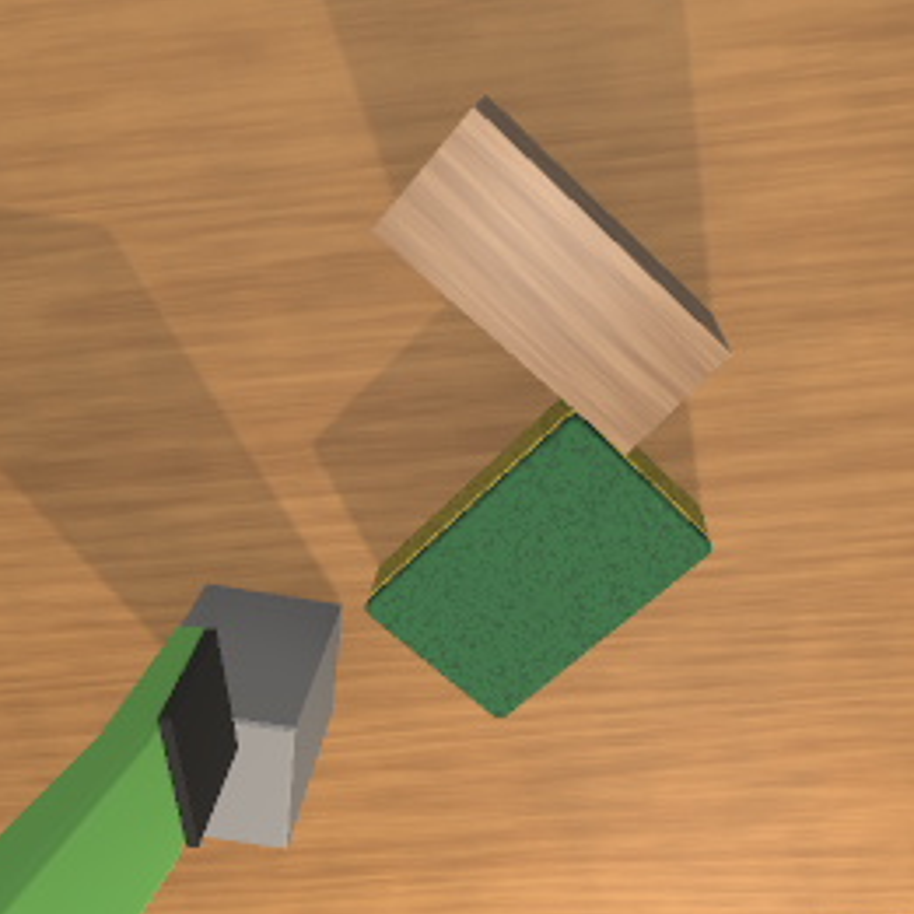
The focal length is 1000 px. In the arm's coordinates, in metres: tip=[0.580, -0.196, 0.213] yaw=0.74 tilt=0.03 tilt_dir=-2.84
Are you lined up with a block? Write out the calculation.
Block: at (555, 278)
Going straight down, the gripper lands at: (590, 308)
Error right in the image ≈ -0.012 m
Error up in the image ≈ 0.009 m
Image right, in the arm's axes = (cos(yaw), sin(yaw)) = (cos(0.74), sin(0.74)) = (0.738, 0.674)
Image up, in the arm's axes = (-sin(yaw), cos(yaw)) = (-0.674, 0.738)
Move = error right × image right + error up × image up = -0.012 × (0.738, 0.674) + 0.009 × (-0.674, 0.738) = (-0.015, -0.001) m
Goal = tip + move = (0.580, -0.196) + (-0.015, -0.001) = (0.565, -0.197) m
Distance to move = √((-0.015)² + (-0.001)²) = 0.015 m
Lined up (within 0.02 m)? 0.015 < 0.02, so yes
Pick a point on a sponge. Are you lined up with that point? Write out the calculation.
Sponge: at (537, 562)
Going straight down, the gripper lands at: (590, 308)
Error right in the image ≈ -0.018 m
Error up in the image ≈ -0.097 m
Image right, in the arm's axes = (cos(yaw), sin(yaw)) = (cos(0.74), sin(0.74)) = (0.738, 0.674)
Image up, in the arm's axes = (-sin(yaw), cos(yaw)) = (-0.674, 0.738)
Move = error right × image right + error up × image up = -0.018 × (0.738, 0.674) + (-0.097) × (-0.674, 0.738) = (0.052, -0.084) m
Goal = tip + move = (0.580, -0.196) + (0.052, -0.084) = (0.632, -0.280) m
Distance to move = √(0.052² + (-0.084)²) = 0.099 m
Lined up (within 0.02 m)? 0.099 ≥ 0.02, so no
